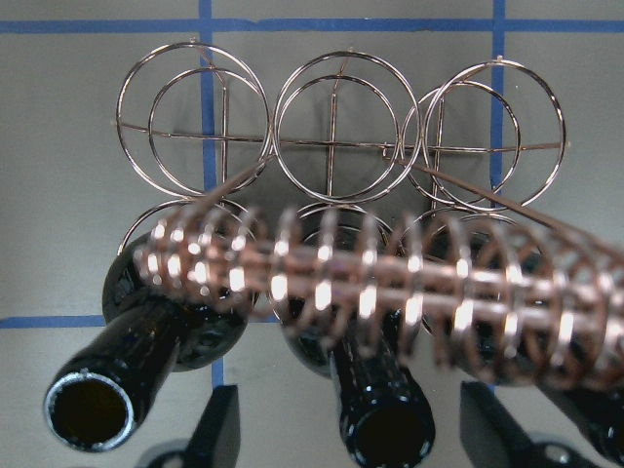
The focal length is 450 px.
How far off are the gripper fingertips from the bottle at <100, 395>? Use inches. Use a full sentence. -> The Euclidean distance from the gripper fingertips to the bottle at <100, 395> is 3.2 in.
